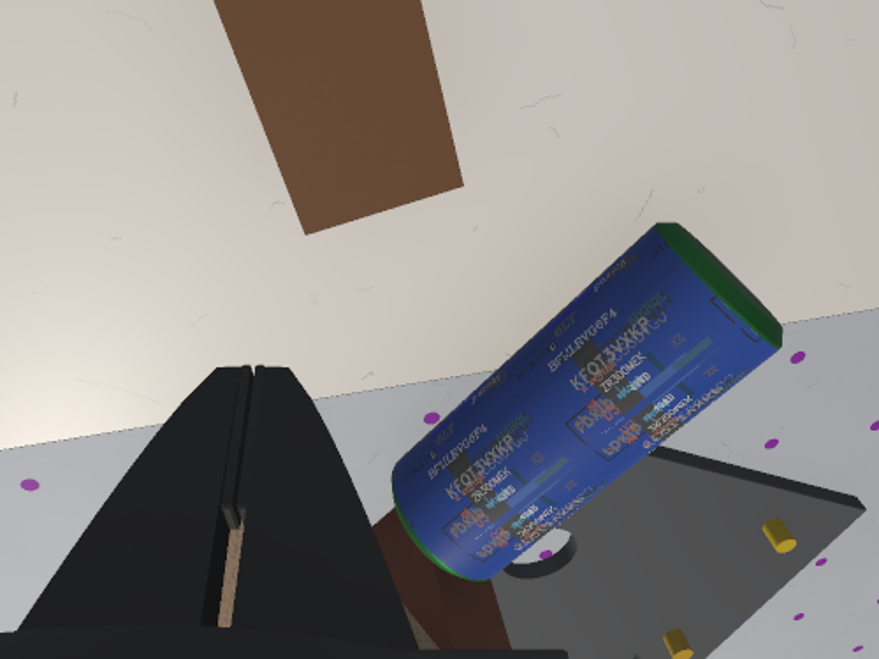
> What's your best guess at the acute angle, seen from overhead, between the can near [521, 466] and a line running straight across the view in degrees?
47°.
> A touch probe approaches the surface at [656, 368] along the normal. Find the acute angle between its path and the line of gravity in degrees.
31°.
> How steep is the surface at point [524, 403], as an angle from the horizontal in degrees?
70°.
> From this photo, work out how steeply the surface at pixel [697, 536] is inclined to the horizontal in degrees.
0°.
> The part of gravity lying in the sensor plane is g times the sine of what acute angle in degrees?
40°.
